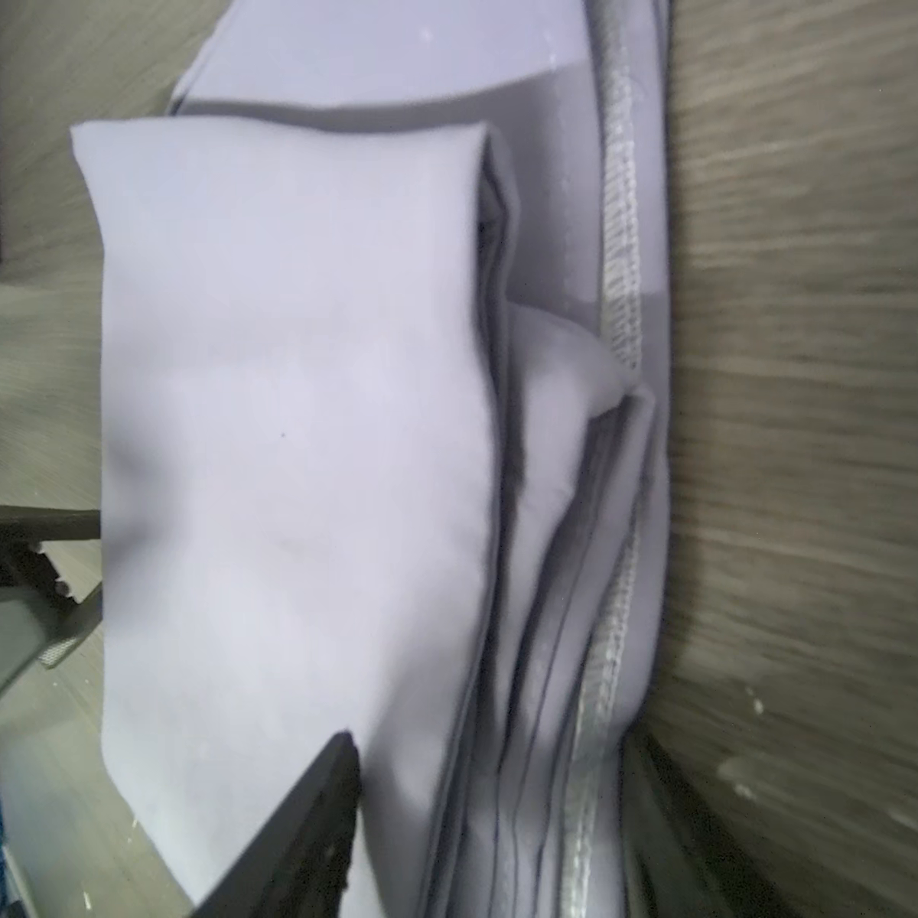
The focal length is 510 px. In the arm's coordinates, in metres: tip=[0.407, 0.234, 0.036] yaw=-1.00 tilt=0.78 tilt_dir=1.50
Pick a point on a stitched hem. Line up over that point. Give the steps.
Stitched hem: pixel (621, 238)
Where the gripper would land: (488, 758)
Error right in the picture: about 0.022 m
Error up in the picture: about 0.086 m
Picture right, in the arm's axes = (cos(yaw), sin(yaw)) = (cos(-1.00), sin(-1.00)) = (0.540, -0.841)
Picture up, in the arm's axes = (-sin(yaw), cos(yaw)) = (0.841, 0.540)
Move = error right * picture right + error up * picture up = 0.022 * (0.540, -0.841) + 0.086 * (0.841, 0.540) = (0.084, 0.028) m
Goal = tip + move = (0.407, 0.234) + (0.084, 0.028) = (0.491, 0.262) m
Length of the move = sqrt(0.084^2 + 0.028^2) = 0.089 m
Already lined up (within 0.02 m)? 0.089 >= 0.02, so no
